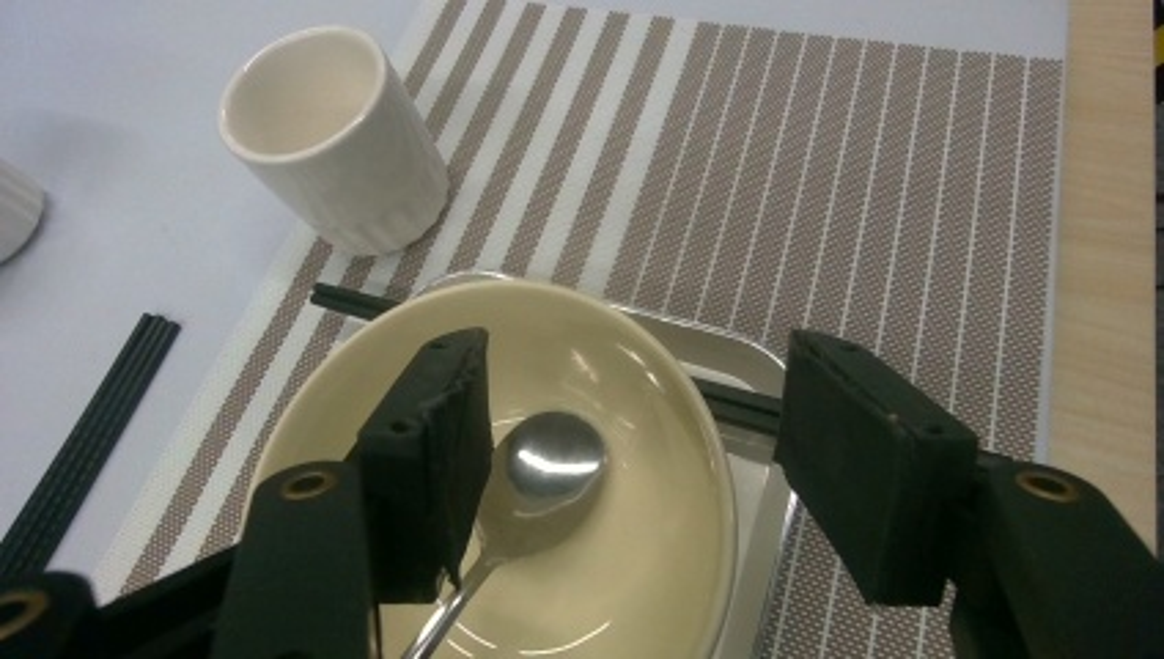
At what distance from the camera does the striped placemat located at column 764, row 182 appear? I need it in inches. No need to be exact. 10 in
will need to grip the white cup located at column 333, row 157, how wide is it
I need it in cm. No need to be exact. 6 cm
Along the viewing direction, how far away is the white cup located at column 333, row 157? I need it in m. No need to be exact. 0.20 m
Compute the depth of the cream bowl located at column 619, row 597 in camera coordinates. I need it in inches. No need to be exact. 7 in
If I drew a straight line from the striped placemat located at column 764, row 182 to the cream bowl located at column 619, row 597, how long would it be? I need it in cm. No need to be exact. 17 cm
